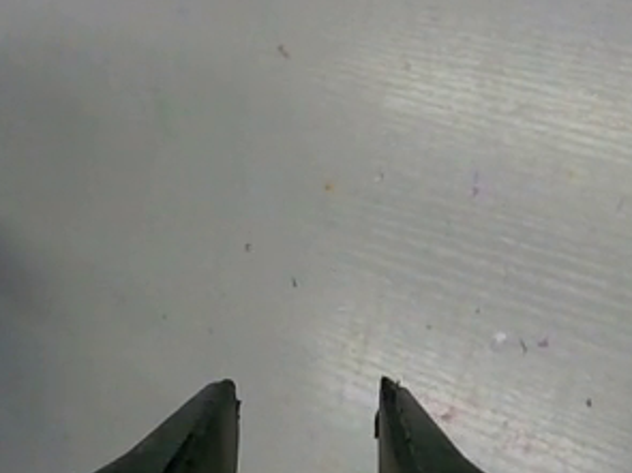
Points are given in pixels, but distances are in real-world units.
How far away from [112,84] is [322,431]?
0.179 m

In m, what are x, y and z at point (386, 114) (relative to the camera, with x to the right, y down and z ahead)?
(0.025, -0.042, 0.299)

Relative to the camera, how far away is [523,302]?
0.884 feet

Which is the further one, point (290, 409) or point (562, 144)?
point (290, 409)

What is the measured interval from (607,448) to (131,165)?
0.227 metres

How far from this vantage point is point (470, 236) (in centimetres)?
28.0

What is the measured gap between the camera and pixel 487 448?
0.275m

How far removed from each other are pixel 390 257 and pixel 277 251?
50 mm

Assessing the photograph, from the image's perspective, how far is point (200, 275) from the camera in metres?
0.347

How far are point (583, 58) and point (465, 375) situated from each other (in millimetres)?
108

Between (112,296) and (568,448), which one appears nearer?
(568,448)

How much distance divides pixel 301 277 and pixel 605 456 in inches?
4.99

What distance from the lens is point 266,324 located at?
1.076ft

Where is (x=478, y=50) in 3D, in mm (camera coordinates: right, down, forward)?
(53, -61, 280)

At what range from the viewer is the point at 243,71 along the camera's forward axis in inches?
13.22

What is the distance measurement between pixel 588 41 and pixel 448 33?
0.048 meters

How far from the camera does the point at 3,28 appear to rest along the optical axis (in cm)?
42.1

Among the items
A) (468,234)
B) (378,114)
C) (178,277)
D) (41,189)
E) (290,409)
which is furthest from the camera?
(41,189)

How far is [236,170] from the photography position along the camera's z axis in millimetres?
337

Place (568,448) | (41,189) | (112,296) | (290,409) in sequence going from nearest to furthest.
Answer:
(568,448)
(290,409)
(112,296)
(41,189)

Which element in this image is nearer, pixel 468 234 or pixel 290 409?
pixel 468 234

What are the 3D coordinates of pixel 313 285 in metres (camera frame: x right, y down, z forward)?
(-0.001, 0.019, 0.315)

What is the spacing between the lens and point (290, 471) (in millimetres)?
321
